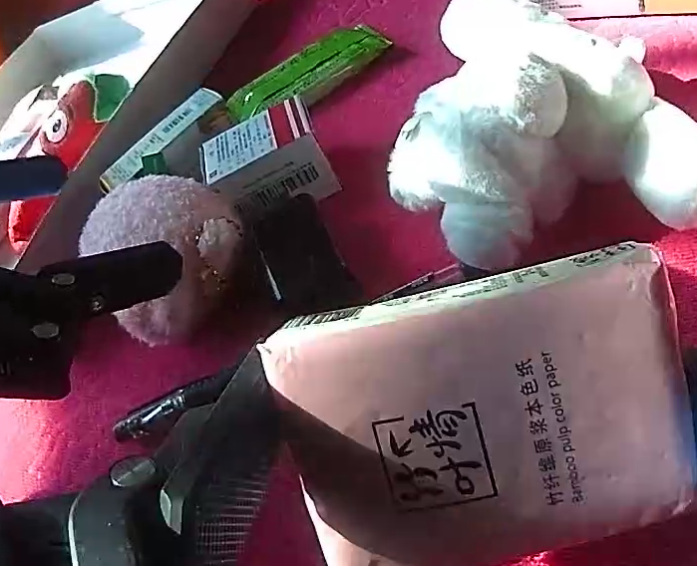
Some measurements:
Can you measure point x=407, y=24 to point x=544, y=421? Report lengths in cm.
About 27.0cm.

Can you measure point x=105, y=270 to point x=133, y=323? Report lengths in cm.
About 4.1cm.

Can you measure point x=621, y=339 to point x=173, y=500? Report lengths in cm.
About 7.4cm.

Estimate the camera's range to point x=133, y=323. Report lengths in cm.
About 21.5cm.

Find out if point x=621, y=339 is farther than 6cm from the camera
Yes.

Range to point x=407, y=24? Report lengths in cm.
About 31.2cm.

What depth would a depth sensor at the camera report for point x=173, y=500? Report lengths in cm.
About 8.1cm.

